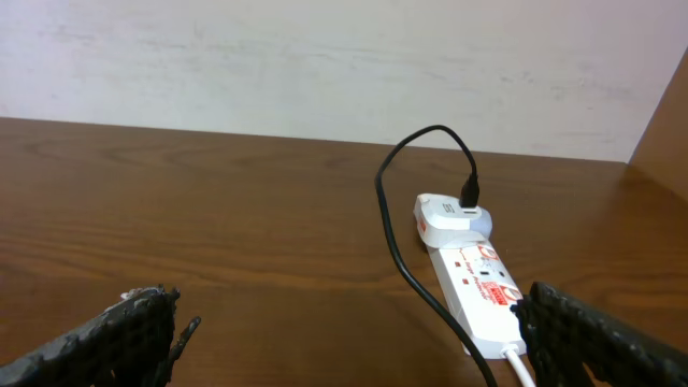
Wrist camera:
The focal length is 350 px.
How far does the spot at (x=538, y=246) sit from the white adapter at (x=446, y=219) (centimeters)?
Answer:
The distance is about 13.8 cm.
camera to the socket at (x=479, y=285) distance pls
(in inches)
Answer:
The depth is 12.2 in.
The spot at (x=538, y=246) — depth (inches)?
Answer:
About 15.6 in.
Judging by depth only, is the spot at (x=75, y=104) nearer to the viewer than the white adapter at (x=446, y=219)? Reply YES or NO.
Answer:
NO
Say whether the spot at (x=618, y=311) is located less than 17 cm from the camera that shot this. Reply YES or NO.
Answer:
NO
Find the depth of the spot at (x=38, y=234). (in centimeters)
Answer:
The depth is 36.1 cm.
